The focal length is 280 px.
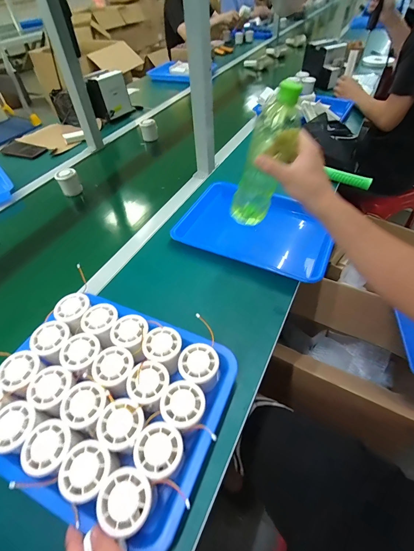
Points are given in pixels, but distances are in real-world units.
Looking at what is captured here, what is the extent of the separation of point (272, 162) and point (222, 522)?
106.4cm

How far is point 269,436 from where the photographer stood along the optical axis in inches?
21.18

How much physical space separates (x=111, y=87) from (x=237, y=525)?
5.107 feet

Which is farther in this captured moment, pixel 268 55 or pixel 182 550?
pixel 268 55

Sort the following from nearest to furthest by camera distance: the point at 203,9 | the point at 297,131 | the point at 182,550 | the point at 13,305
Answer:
the point at 182,550 → the point at 297,131 → the point at 203,9 → the point at 13,305

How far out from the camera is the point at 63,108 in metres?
1.125

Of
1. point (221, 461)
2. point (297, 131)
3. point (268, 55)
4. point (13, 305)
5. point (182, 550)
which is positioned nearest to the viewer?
point (182, 550)

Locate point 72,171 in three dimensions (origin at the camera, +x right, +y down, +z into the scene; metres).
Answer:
(-0.374, -0.289, 0.786)

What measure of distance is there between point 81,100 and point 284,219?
740mm

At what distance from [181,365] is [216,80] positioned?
211.1 centimetres

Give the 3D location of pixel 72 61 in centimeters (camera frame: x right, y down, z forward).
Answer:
(-38.3, -61.0, 80.5)

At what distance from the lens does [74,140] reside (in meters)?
1.027

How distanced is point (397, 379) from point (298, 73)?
4.545 ft

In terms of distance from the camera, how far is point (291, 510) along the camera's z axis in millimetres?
488

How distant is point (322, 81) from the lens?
4.332 ft

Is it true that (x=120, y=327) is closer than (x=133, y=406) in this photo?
No

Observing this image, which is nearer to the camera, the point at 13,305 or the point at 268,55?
the point at 13,305

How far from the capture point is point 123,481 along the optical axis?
0.312 m

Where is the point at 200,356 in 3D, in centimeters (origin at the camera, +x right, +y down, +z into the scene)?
(-1.0, 11.7, 40.7)

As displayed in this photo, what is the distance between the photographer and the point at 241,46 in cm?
190.8

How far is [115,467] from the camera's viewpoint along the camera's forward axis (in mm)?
322

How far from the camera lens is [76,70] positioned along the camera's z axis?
83.1 cm

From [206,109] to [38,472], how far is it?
0.783 metres
